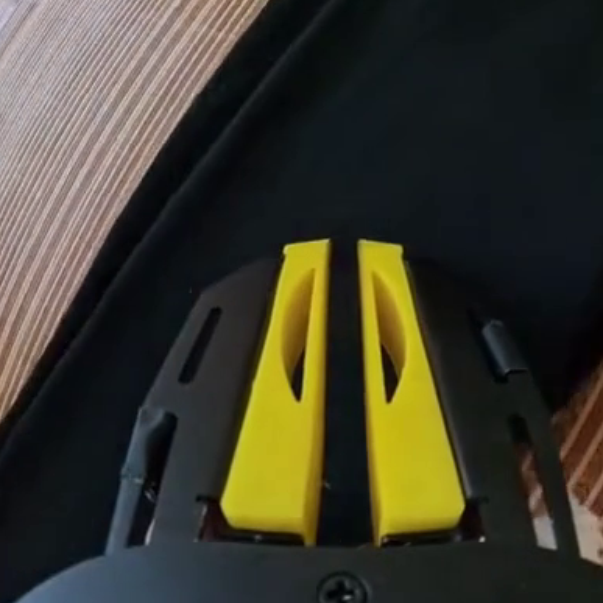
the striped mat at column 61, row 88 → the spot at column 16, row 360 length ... 20.8 centimetres
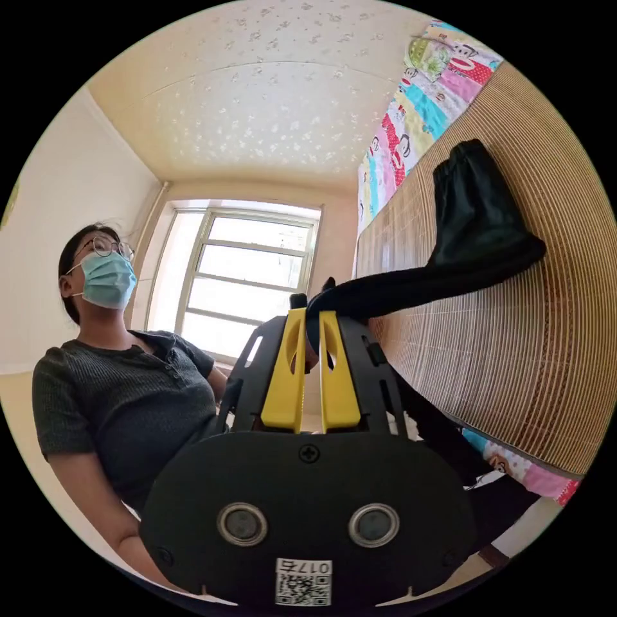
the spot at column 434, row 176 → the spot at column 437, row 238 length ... 20.5 centimetres
